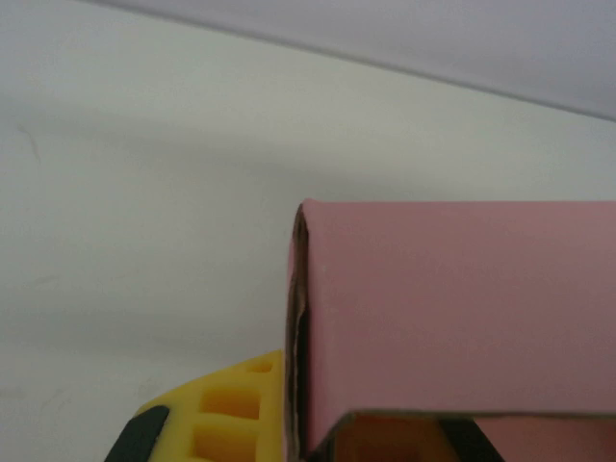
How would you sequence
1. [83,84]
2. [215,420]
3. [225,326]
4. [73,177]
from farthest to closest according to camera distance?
1. [83,84]
2. [73,177]
3. [225,326]
4. [215,420]

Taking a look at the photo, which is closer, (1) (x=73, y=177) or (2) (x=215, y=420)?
(2) (x=215, y=420)

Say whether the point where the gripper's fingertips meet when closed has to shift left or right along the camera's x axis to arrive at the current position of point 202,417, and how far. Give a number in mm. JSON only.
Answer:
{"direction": "left", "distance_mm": 19}

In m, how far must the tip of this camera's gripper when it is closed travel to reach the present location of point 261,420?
0.031

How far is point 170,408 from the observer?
0.211ft

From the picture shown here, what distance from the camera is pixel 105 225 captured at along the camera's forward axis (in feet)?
0.908

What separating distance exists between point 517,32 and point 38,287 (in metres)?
0.553

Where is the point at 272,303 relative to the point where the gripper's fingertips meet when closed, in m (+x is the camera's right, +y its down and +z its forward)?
(-0.025, 0.017, 0.177)

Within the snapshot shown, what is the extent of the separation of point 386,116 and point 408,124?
0.085 feet

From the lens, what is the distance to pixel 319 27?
1.509 ft

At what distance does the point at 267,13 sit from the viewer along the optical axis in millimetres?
449

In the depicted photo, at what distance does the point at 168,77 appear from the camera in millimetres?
377

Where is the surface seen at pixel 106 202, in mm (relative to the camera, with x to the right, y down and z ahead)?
(-152, -22, 287)

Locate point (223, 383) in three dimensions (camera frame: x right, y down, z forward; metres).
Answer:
(-0.016, 0.030, 0.073)

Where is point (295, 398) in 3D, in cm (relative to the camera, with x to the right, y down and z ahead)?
(-0.2, 3.1, 6.9)

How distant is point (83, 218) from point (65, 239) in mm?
19

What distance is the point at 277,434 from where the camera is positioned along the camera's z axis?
0.188ft

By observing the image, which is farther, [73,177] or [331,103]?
[331,103]

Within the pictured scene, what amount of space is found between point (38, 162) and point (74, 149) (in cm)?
2.8

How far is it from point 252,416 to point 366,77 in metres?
0.440

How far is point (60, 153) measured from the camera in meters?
0.303

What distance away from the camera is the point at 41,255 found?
0.256 meters

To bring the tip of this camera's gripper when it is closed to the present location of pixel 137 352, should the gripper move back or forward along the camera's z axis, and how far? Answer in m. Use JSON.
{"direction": "forward", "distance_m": 0.142}

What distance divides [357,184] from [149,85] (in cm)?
22.4

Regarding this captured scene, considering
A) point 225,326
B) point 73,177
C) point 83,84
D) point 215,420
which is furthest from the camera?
point 83,84

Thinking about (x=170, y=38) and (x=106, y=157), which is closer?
(x=106, y=157)

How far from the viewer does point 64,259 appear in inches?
10.14
